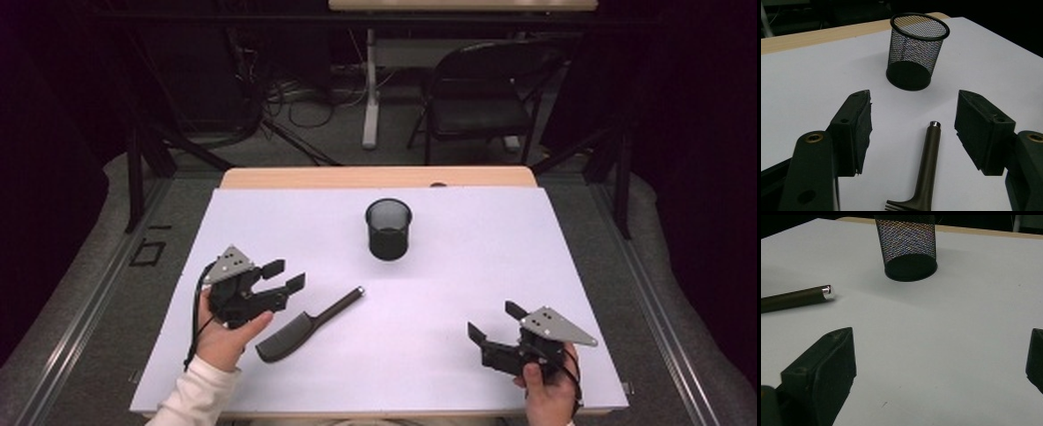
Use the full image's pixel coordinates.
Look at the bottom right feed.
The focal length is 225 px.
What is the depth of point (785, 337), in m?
0.25
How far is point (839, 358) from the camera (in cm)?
8.0
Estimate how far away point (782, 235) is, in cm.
53.8
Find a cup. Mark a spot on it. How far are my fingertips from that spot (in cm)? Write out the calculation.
Where the fingertips would meet: at (938, 338), depth ≈ 11.2 cm
Cup: at (908, 246), depth ≈ 29.3 cm
Forward = object depth − fingertip depth = 29.3 − 11.2 = 18.1 cm
Right of the fingertips ≈ -2.5 cm
Down from the fingertips ≈ -11.1 cm
Straight-line distance = √(forward² + right² + down²) = √(18.1² + (-2.5)² + (-11.1)²) = 21.4 cm
